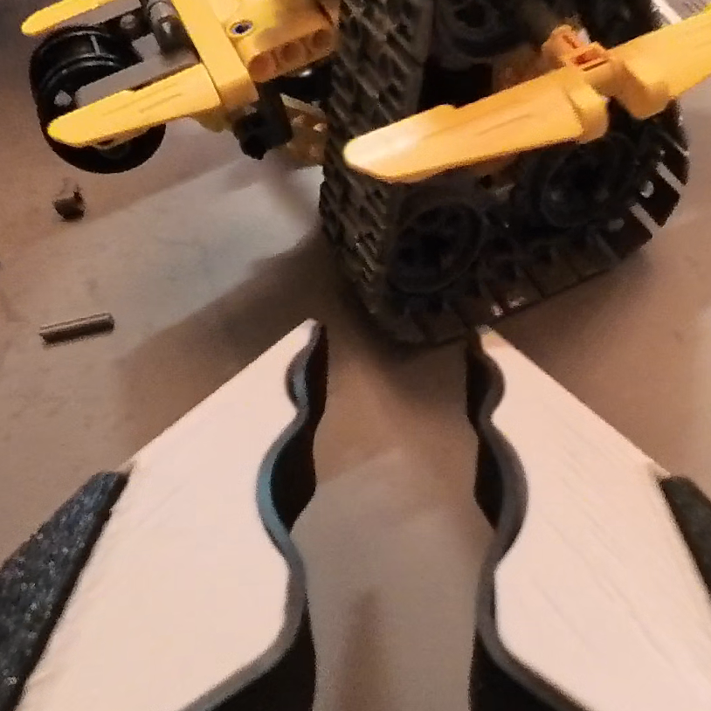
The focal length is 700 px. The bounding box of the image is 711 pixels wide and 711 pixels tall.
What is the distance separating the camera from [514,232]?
0.210 meters

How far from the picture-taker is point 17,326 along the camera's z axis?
0.243 metres

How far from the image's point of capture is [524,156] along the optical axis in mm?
182

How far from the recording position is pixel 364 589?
171 millimetres

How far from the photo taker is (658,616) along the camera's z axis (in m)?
0.071

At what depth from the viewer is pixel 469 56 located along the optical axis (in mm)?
148

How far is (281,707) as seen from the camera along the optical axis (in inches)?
2.74

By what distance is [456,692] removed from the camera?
0.154 meters
